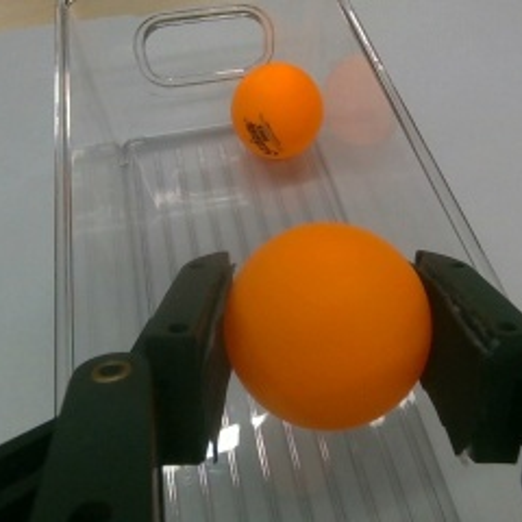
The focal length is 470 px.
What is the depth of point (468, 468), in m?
0.157
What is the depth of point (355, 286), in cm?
6.8
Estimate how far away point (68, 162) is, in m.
0.130
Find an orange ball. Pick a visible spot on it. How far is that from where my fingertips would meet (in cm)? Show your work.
Where the fingertips would meet: at (316, 292), depth ≈ 11.4 cm
Orange ball: at (277, 107), depth ≈ 19.1 cm
Ahead = object depth − fingertip depth = 19.1 − 11.4 = 7.7 cm
Right of the fingertips ≈ -0.9 cm
Down from the fingertips ≈ -7.0 cm
Distance = √(ahead² + right² + down²) = √(7.7² + (-0.9)² + (-7.0)²) = 10.4 cm
